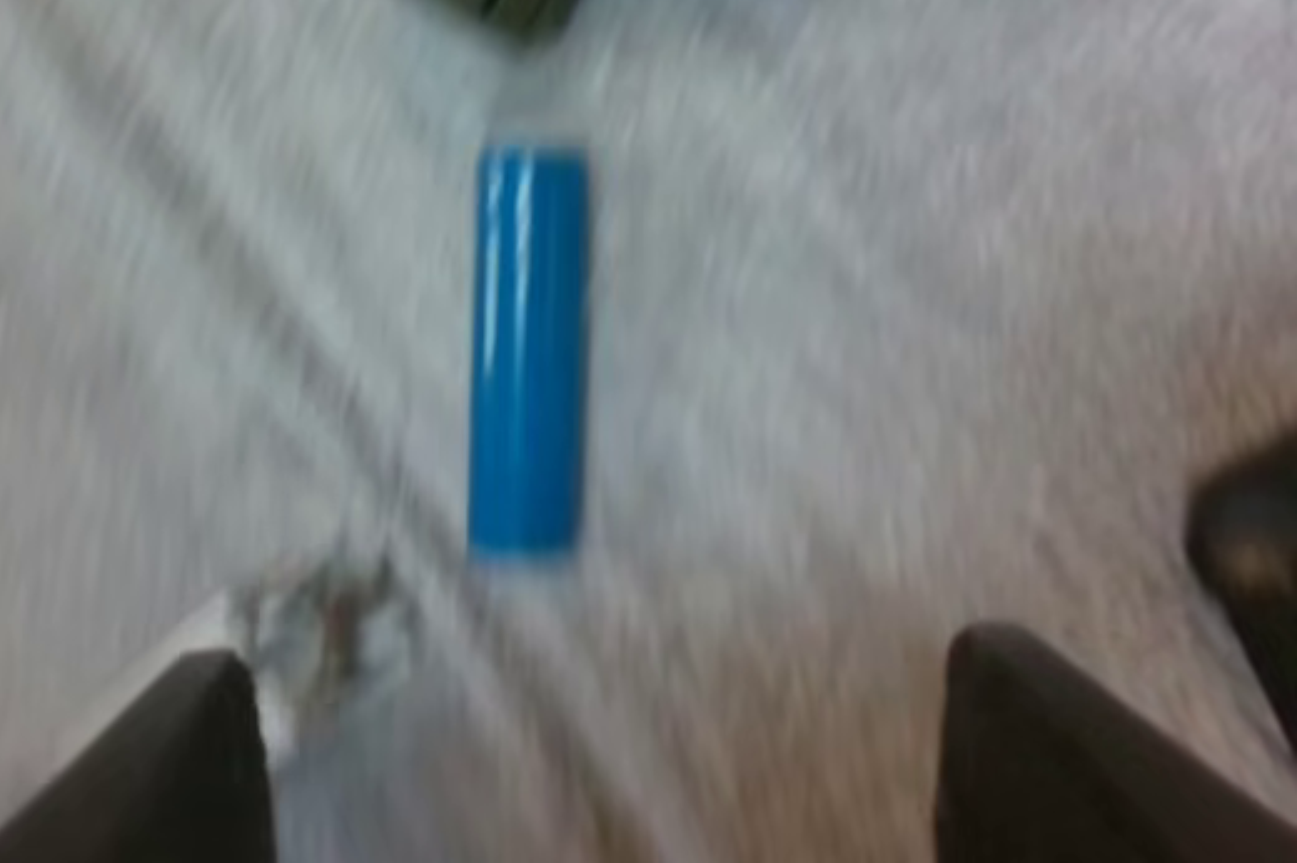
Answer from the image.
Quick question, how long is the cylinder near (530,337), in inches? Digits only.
2.6
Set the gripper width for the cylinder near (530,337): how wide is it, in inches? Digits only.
0.7
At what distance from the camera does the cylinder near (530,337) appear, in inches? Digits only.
9.6
